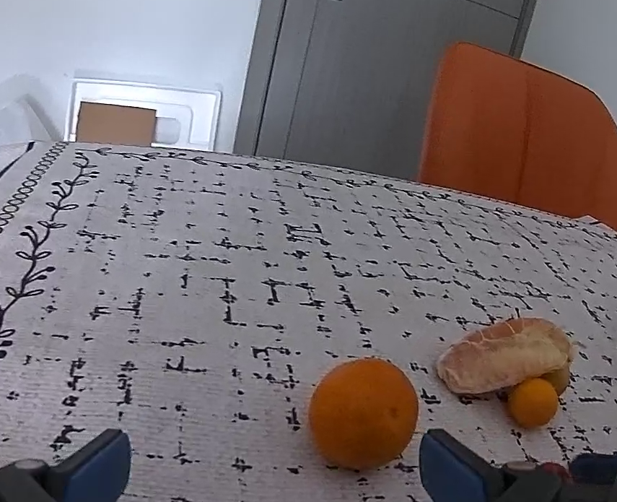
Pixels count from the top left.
**Question:** Pixel (34, 450) is how far from the camera? Tell me briefly.
**Answer:** Close to 16.0 cm.

**Question:** From this vantage point, how far off is pixel (120, 383)? Answer in a sentence.
**Answer:** The camera is 19.7 cm from pixel (120, 383).

**Question:** Quick one: depth of pixel (43, 88)? Tell me briefly.
**Answer:** 148.6 cm from the camera.

**Question:** Give the 3D distance separating pixel (382, 444) and pixel (34, 450). Answer in a sentence.
**Answer:** That's roughly 12.2 cm.

**Question:** hey which is further back, pixel (327, 457) or pixel (193, 87)
Answer in a sentence.
**Answer:** Pixel (193, 87) lies farther out.

**Question:** what is distance of pixel (382, 444) to the camera
Tell me briefly.
**Answer:** 17.6 cm from the camera.

**Question:** Camera distance of pixel (516, 39)? Tell me briefly.
**Answer:** 165.7 cm from the camera.

